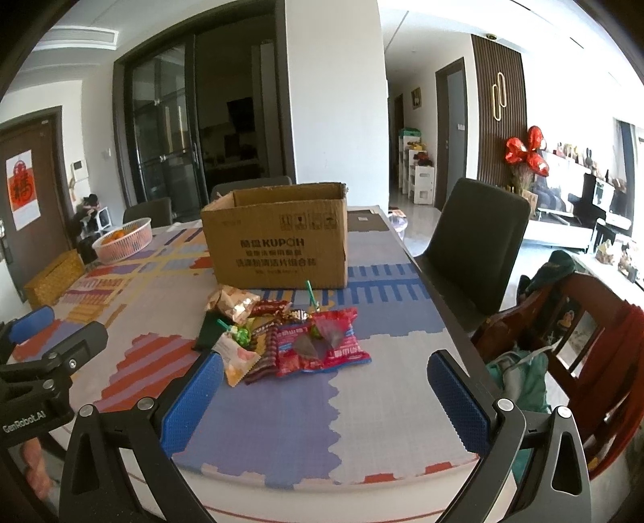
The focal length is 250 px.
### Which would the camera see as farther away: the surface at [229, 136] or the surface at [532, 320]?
I'd go with the surface at [229, 136].

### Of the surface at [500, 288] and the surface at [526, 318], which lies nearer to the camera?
That would be the surface at [526, 318].

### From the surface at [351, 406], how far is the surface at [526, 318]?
About 43.3 cm apart.

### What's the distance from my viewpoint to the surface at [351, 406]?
About 23.0 cm.

